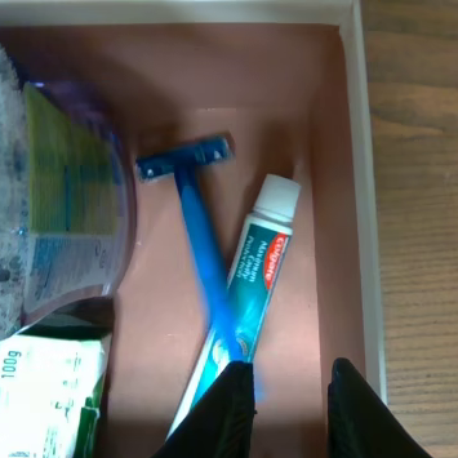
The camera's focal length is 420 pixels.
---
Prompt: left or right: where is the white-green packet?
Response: left

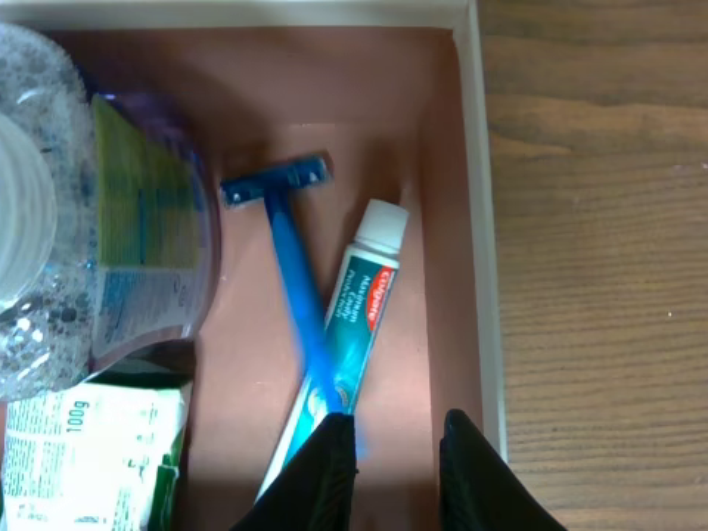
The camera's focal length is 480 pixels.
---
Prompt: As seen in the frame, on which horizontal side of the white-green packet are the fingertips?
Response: right

